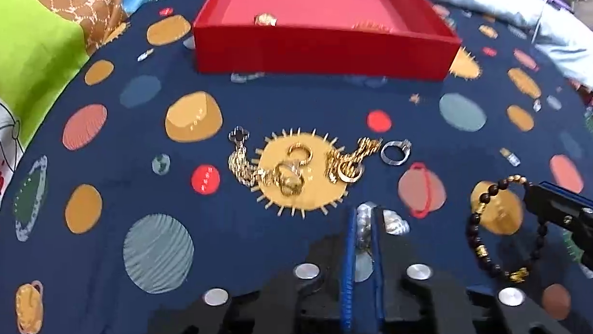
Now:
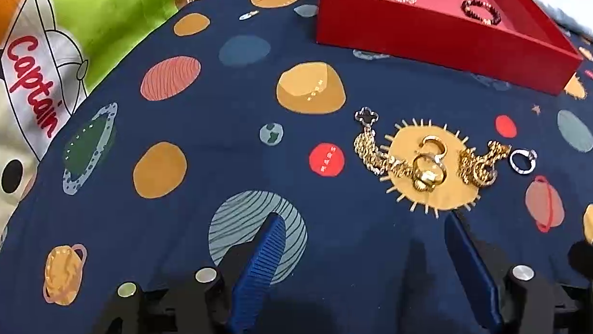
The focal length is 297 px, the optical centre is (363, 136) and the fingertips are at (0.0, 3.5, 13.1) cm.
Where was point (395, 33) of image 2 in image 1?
[267, 52]
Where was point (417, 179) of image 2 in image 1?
[283, 185]
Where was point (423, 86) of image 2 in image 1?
[295, 97]
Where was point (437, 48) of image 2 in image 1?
[305, 59]
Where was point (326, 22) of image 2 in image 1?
[203, 54]
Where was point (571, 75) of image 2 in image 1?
[454, 59]
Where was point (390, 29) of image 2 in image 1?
[262, 50]
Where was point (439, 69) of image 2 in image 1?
[314, 77]
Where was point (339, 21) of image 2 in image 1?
[214, 51]
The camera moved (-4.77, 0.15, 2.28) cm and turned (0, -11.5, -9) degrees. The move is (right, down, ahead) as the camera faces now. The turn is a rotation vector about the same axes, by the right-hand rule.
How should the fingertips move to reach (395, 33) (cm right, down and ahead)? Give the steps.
In image 1: (267, 52)
Lens distortion: too large to triangulate
Estimated depth ≈ 21.6 cm
Right of the camera ≈ 2.5 cm
Down from the camera ≈ -7.9 cm
Offset = (right, down, depth) − fingertips = (2.5, -7.9, 21.6) − (0.0, 3.5, 13.1) = (2.5, -11.4, 8.5) cm
Between the fingers? no
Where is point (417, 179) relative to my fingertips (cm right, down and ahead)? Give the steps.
In image 1: (283, 185)
Lens distortion: small
Without the rotation = (283, 185) rotated by (0, 11.5, 9) degrees = (338, 175)
Parallax in x = 338 − 417 = -79 px
Pixels from centre = 338 − 363 = -25 px
Depth = (focal length × move right − pixels from centre × move ahead) ÷ parallax = (297 × (-4.77) − (-25) × 2.28) ÷ (-79) = (-1416.69 − (-57)) ÷ (-79) = -1359.69 ÷ (-79) = 17.2 cm
Right of the camera = (x − centre x) × depth ÷ focal length = (417 − 363) × 17.2 ÷ 297 = 3.1 cm
Down from the camera = (y − centre y) × depth ÷ focal length = (179 − 136) × 17.2 ÷ 297 = 2.5 cm
Offset = (right, down, depth) − fingertips = (3.1, 2.5, 17.2) − (0.0, 3.5, 13.1) = (3.1, -1.0, 4.1) cm
Between the fingers? no
